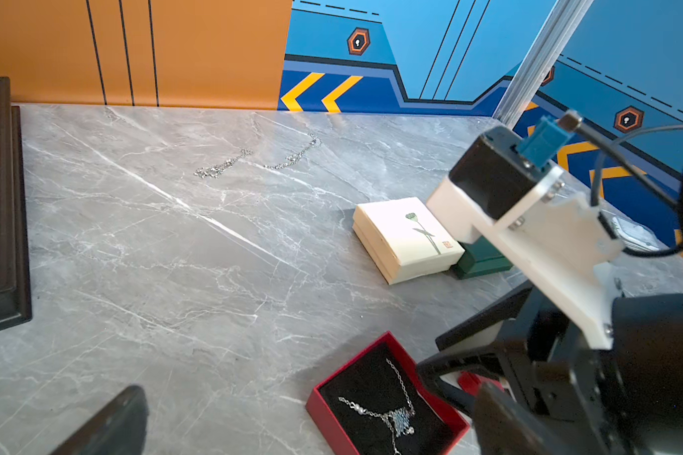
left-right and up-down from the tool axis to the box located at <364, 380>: 3.9 centimeters right / 13.0 centimeters down
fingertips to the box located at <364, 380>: 17.3 centimeters
